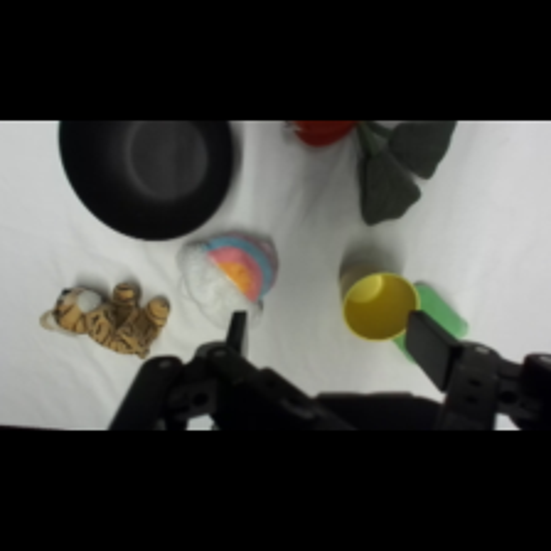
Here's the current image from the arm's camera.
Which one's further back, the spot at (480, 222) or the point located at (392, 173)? The spot at (480, 222)
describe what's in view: Black gripper fingers are over a white cloth with a black bowl, a striped plush animal, a rainbow-coloured soft item, a yellow cup, a green object, and something red next to dark leaf-like pieces.
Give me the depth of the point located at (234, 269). Approx. 33.2 cm
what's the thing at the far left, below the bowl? It's a small brown plush animal with dark stripes.
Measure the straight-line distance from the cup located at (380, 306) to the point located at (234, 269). Approx. 18.5 cm
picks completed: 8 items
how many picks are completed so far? 8 items have been picked so far.
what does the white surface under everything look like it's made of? Fabric, like a cloth sheet
